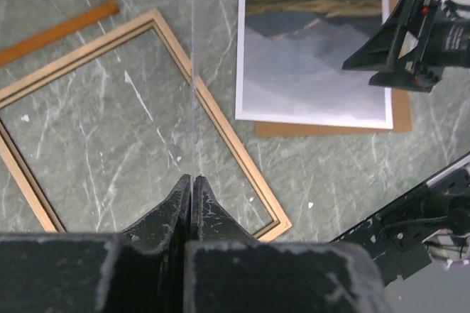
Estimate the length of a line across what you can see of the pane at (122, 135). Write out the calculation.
Actual size ≈ 28.2 cm
Endpoints: (38, 182), (189, 99)
Size in pixels = √((189 - 38)² + (182 - 99)²) = 172 px
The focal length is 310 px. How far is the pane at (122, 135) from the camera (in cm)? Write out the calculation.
Depth = focal length · actual size / size in pixels = 310 · 28.2 / 172 = 50.8 cm
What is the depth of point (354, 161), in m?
0.557
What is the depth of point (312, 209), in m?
0.539
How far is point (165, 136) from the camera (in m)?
0.523
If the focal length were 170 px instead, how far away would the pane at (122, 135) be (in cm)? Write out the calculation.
Depth = focal length · actual size / size in pixels = 170 · 28.2 / 172 = 27.9 cm
